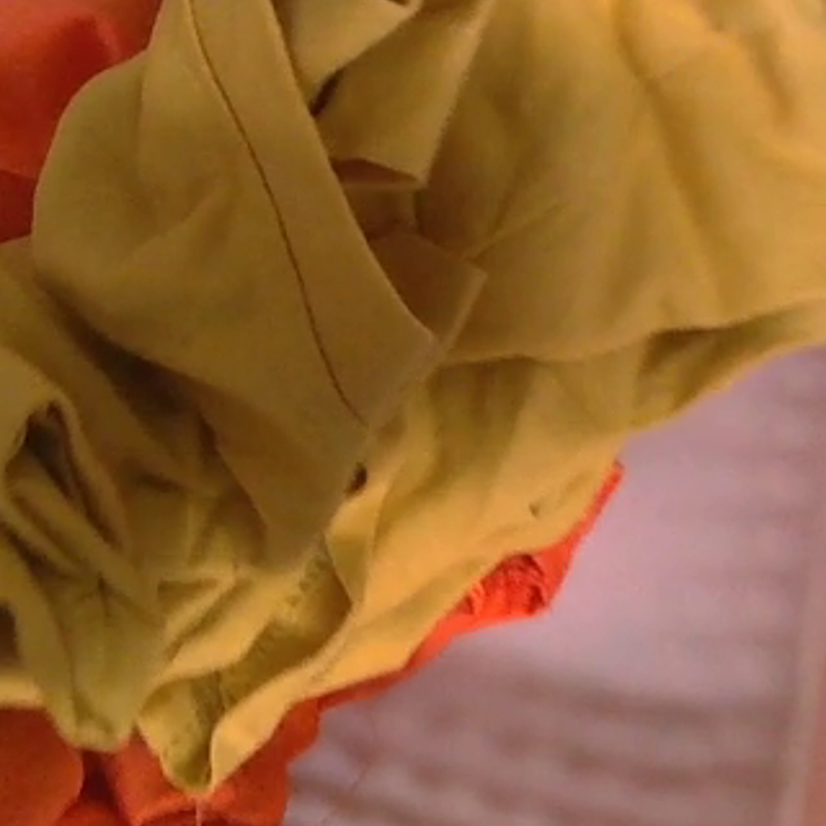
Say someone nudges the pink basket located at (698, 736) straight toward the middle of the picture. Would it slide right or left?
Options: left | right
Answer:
left
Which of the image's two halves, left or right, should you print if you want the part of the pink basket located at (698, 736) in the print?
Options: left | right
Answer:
right
